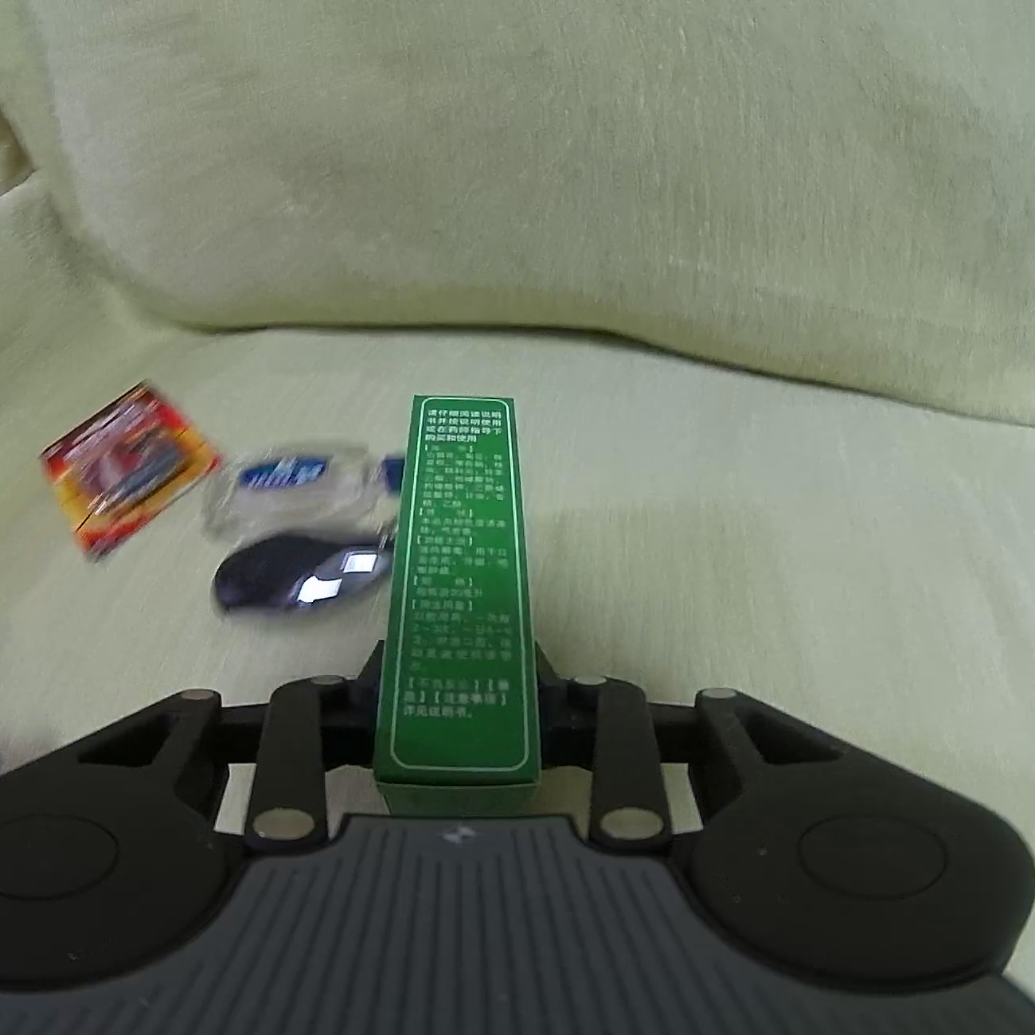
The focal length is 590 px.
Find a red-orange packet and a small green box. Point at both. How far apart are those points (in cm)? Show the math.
Red-orange packet: at (127, 462), depth ≈ 25.9 cm
Small green box: at (459, 745), depth ≈ 9.1 cm
Offset in the image plane ≈ 17.5 cm
Depth offset = 25.9 - 9.1 = 16.8 cm
Distance = √(offset in the image plane² + depth offset²) = √(17.5² + 16.8²) = 24.3 cm
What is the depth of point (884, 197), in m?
0.167
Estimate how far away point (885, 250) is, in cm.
18.2
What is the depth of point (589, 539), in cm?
19.3
